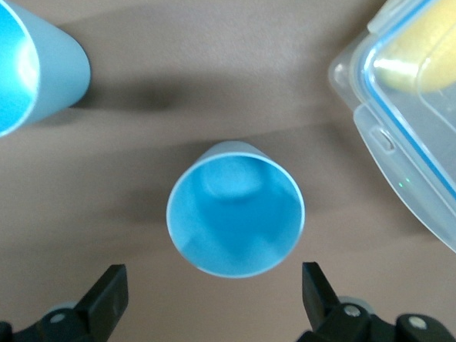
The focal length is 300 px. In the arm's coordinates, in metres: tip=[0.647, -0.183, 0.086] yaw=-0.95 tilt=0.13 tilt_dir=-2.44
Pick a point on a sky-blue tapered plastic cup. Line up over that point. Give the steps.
Sky-blue tapered plastic cup: at (236, 210)
Where the gripper would land: (219, 205)
Gap right in the image ≈ 0.012 m
Gap up in the image ≈ -0.005 m
Image right, in the arm's axes = (cos(yaw), sin(yaw)) = (cos(-0.95), sin(-0.95)) = (0.582, -0.813)
Image up, in the arm's axes = (-sin(yaw), cos(yaw)) = (0.813, 0.582)
Move = gap right × image right + gap up × image up = 0.012 × (0.582, -0.813) + (-0.005) × (0.813, 0.582) = (0.003, -0.013) m
Goal = tip + move = (0.647, -0.183) + (0.003, -0.013) = (0.650, -0.196) m
Distance to move = √(0.003² + (-0.013)²) = 0.013 m
Lined up before moving (within 0.02 m)? 0.013 < 0.02, so yes
